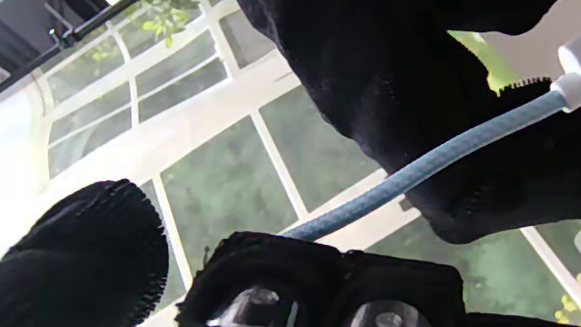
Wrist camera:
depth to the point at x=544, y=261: 19.2 in
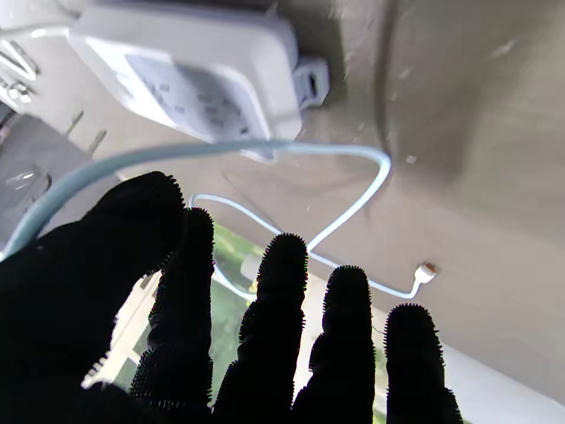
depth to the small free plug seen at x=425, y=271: 8.9 in
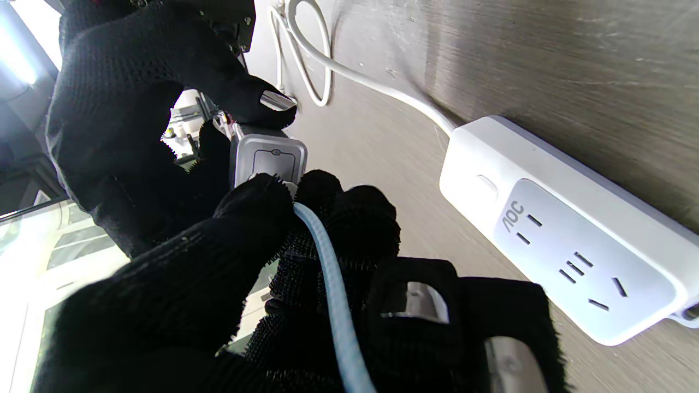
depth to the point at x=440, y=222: 9.6 in
